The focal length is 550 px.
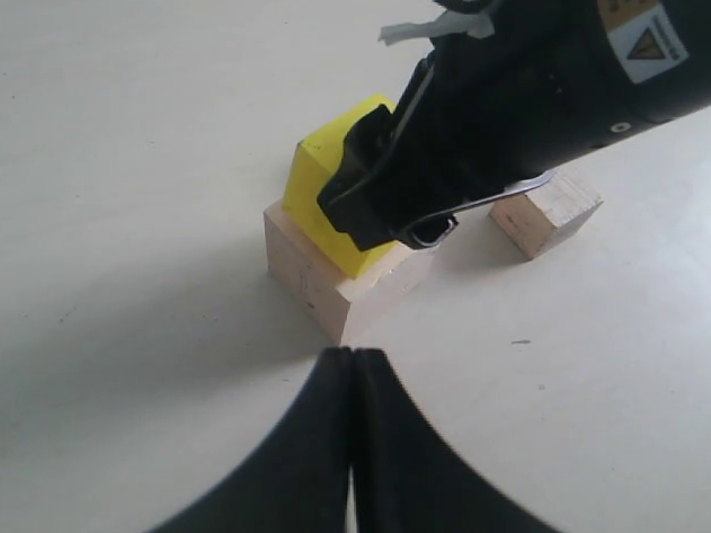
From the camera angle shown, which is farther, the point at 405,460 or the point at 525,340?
the point at 525,340

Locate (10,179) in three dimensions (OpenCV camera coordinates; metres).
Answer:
(-0.253, -0.064, 0.407)

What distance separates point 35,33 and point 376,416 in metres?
0.529

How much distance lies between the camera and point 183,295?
0.379 m

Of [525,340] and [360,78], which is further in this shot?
[360,78]

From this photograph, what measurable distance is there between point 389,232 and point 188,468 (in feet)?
0.648

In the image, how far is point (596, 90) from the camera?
0.157 metres

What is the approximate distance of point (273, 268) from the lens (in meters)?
0.380

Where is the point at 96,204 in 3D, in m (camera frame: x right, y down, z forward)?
(-0.189, -0.045, 0.404)

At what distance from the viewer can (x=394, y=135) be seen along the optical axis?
21.3cm

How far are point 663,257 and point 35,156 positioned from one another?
485 millimetres

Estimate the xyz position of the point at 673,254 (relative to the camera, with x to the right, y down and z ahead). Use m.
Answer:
(0.246, -0.010, 0.435)

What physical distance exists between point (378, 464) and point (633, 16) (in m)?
0.131

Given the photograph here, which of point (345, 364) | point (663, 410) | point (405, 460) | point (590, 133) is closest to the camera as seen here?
point (405, 460)

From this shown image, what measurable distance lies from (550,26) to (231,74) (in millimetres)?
373

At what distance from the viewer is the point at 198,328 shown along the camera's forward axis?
0.369 meters

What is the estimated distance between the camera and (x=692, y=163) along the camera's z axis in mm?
481

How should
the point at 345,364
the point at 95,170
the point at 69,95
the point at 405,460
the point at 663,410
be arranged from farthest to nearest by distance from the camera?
the point at 69,95 → the point at 95,170 → the point at 663,410 → the point at 345,364 → the point at 405,460

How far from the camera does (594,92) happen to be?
0.518 ft

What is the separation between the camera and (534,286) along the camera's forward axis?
0.410m

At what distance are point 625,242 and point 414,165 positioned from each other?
29.7 centimetres

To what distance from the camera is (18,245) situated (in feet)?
1.258

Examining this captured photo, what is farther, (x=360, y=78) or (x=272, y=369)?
(x=360, y=78)
